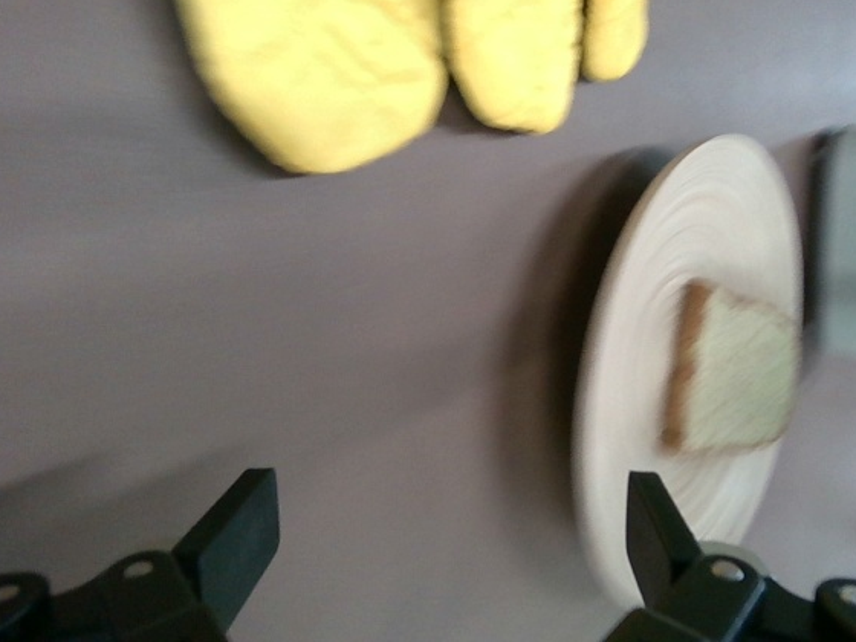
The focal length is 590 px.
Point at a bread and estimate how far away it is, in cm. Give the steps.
Location: (737, 347)
Edges: (722, 448), (746, 298)
Span in pixels = √((746 - 722)² + (448 - 298)²) = 152 px
True span ≈ 10.1 cm
Distance = focal length × true span / span in pixels = 590 × 10.1 / 152 = 39.2 cm
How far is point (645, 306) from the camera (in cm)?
32.4
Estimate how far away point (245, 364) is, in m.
0.192
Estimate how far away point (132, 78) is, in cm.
16.1
